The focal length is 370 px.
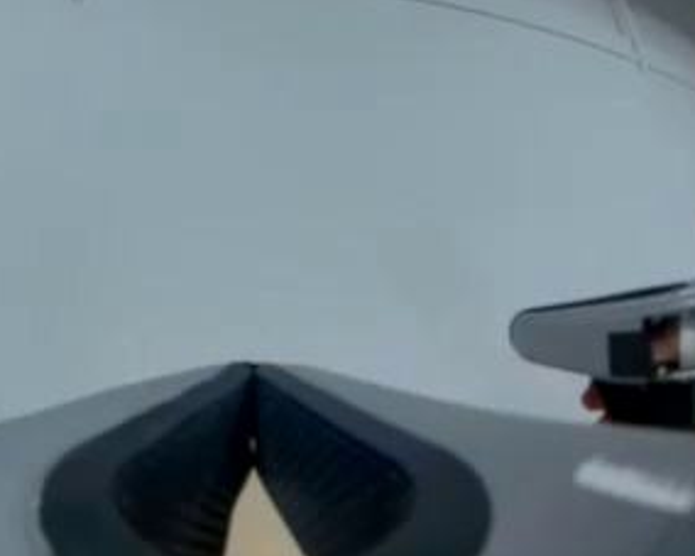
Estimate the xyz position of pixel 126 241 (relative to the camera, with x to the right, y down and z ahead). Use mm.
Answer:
(-512, -69, 761)

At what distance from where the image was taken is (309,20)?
0.94m

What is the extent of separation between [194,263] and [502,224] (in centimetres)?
91.8

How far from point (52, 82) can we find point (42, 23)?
0.22 meters

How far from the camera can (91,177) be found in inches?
28.34

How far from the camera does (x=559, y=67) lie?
4.418 feet

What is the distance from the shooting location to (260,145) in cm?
88.4

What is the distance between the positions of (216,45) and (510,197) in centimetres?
101.2

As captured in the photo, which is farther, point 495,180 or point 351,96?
point 495,180

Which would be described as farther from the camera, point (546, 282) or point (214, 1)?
point (546, 282)

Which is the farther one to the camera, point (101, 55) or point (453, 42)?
point (453, 42)

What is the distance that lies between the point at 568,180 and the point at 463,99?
0.51 meters

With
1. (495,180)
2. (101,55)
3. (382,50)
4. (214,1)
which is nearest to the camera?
(101,55)

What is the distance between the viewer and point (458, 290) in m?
1.10

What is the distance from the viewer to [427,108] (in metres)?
1.08

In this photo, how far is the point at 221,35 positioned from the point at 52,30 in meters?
0.51

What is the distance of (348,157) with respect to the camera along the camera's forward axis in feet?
3.20

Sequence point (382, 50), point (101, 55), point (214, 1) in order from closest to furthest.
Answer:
point (101, 55) < point (214, 1) < point (382, 50)

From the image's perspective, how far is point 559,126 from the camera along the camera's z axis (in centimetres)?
131.0

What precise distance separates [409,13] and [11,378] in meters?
1.60

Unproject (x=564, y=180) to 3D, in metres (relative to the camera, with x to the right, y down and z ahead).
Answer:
(0.793, -0.311, 1.299)

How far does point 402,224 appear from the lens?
3.394 ft

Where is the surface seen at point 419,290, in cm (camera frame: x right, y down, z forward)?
(19.5, 3.5, 105.2)
